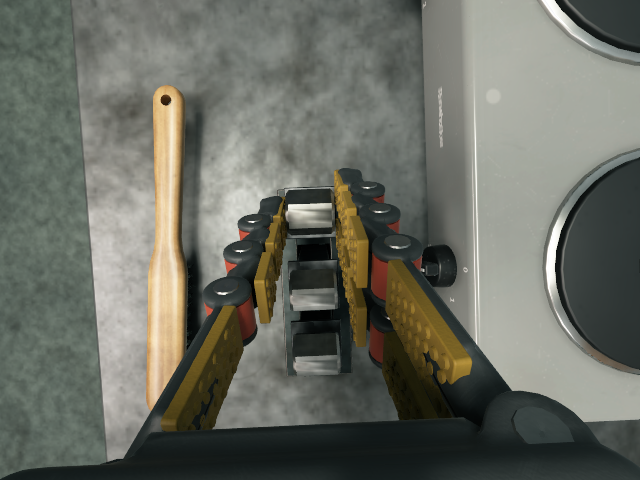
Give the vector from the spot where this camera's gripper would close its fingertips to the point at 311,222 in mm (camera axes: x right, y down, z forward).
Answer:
(0, -3, 4)

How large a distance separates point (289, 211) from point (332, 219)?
2.1 cm

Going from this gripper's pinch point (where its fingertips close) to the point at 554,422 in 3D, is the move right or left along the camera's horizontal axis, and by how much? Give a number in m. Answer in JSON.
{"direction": "right", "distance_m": 0.038}

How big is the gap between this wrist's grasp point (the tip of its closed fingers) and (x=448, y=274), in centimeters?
14.0

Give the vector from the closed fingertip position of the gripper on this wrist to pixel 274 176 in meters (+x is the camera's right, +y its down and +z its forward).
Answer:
(-0.037, -0.051, 0.147)

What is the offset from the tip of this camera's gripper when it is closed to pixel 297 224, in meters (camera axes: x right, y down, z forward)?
(-0.007, -0.002, 0.004)

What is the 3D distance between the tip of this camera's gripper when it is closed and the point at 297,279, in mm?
29

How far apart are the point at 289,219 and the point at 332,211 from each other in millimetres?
21

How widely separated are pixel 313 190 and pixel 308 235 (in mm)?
27

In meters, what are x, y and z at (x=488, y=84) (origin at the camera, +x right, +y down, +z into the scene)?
(0.114, -0.106, 0.240)

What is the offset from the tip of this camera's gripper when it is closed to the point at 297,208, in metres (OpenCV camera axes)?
(-0.007, -0.009, 0.002)

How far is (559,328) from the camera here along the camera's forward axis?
0.815ft

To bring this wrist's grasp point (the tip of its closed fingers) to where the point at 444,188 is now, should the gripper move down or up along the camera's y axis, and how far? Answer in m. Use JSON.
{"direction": "up", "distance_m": 0.034}

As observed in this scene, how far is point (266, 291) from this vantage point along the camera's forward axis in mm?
116

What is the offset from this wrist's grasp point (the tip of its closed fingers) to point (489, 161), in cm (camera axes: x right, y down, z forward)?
(12.0, -4.8, 7.3)

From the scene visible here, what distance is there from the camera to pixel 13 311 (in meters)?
1.206

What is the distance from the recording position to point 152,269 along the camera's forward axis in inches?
11.16

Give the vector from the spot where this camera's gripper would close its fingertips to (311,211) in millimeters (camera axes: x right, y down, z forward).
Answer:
(0, -8, 2)

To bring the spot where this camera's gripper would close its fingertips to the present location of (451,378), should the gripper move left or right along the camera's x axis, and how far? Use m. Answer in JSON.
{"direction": "right", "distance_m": 0.029}

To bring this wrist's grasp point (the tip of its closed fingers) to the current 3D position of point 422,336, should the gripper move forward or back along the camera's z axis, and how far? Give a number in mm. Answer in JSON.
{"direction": "back", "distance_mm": 91}
